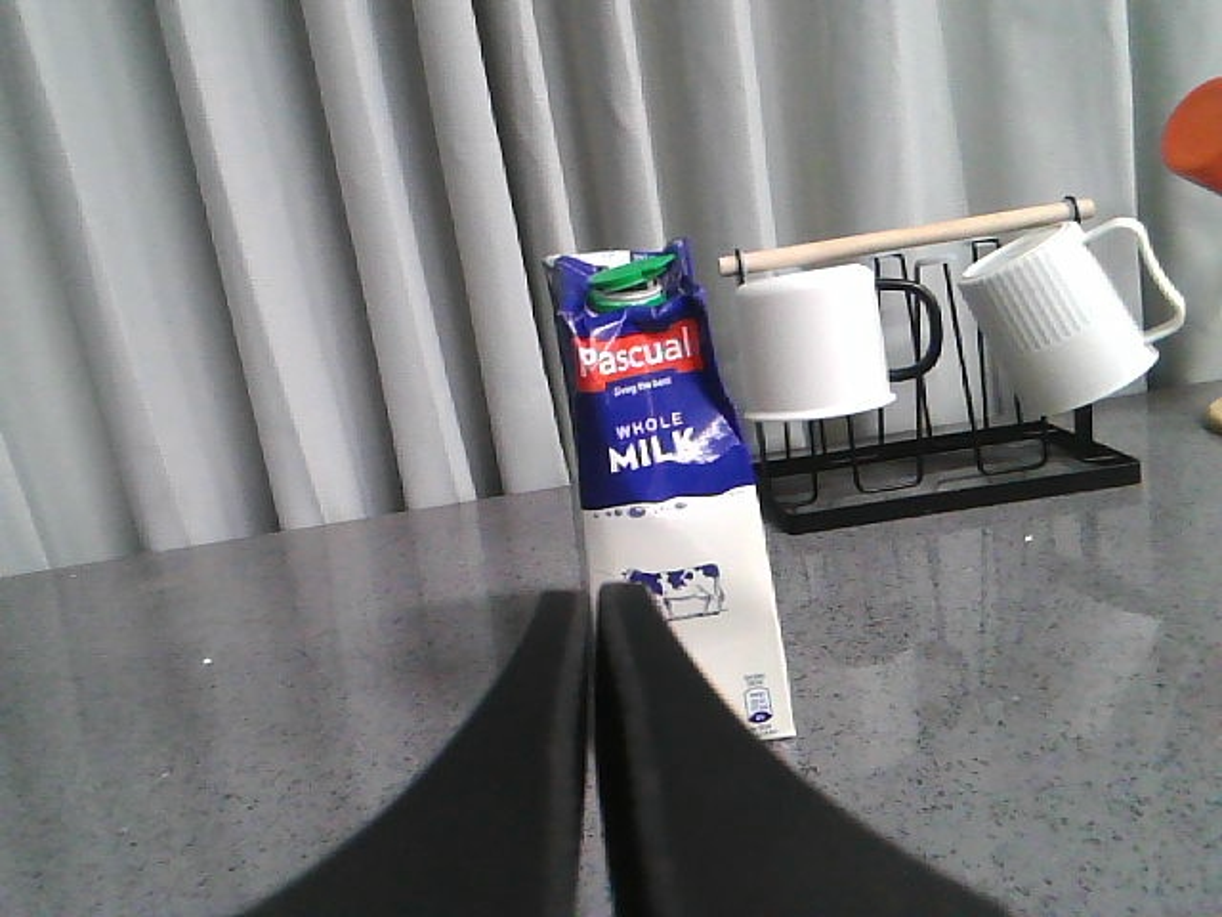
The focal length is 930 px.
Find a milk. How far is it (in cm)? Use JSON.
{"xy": [667, 480], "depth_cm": 34.4}
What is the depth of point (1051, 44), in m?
0.752
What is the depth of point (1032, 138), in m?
0.766
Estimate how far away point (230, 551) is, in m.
0.744
